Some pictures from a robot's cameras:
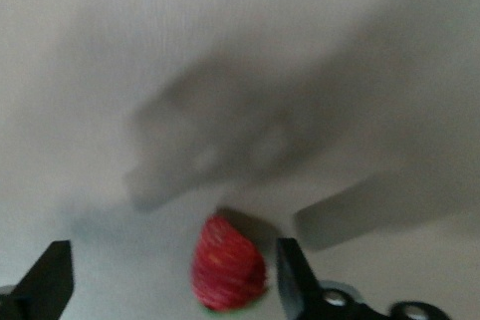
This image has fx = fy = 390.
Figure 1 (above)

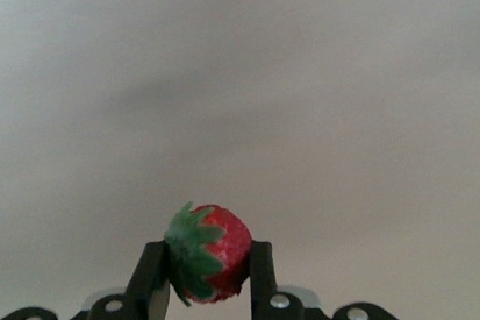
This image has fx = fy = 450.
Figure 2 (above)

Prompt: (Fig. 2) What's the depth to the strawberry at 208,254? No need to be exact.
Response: ~149 millimetres

